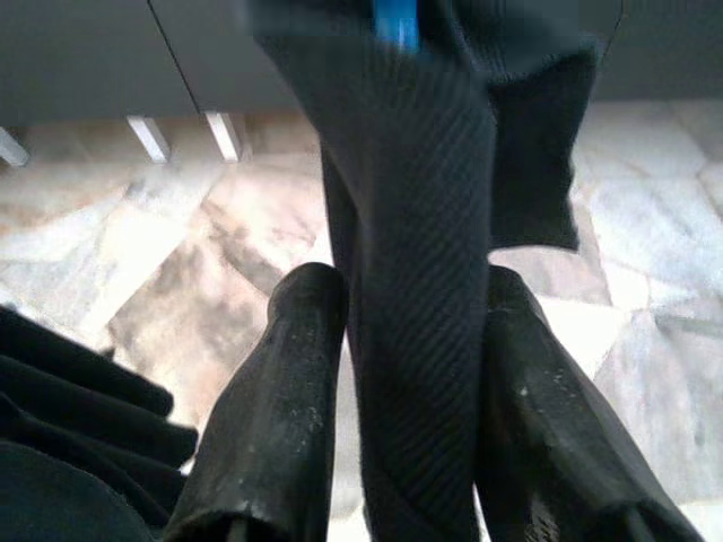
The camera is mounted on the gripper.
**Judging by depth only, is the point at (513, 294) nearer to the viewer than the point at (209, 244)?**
Yes

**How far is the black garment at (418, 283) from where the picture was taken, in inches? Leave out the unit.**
2.4

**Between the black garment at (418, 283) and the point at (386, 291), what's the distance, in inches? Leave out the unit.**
0.2

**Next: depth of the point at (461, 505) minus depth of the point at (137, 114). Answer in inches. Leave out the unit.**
-34.2

